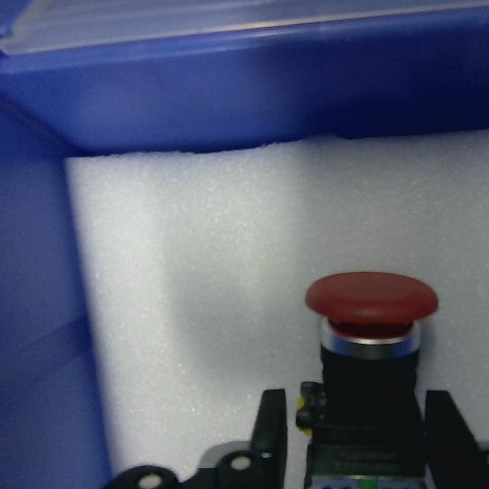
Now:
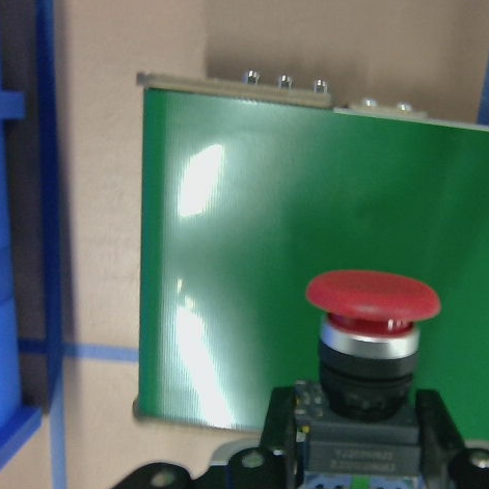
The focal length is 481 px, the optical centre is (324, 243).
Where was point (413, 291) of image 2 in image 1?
moved
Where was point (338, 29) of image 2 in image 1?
out of view
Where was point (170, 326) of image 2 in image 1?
out of view
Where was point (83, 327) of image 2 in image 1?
out of view
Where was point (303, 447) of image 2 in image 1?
moved
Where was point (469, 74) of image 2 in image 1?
out of view
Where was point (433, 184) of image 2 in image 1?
out of view
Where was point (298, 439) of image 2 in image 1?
moved
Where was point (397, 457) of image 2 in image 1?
moved
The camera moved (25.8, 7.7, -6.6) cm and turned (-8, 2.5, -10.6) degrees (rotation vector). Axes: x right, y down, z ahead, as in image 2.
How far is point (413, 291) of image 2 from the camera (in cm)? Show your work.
Same point in image 1: it moved, so can't triangulate
Estimated depth ≈ 13.8 cm
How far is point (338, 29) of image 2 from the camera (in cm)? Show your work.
Same point in image 1: out of view, so can't triangulate
Estimated depth ≈ 25.4 cm
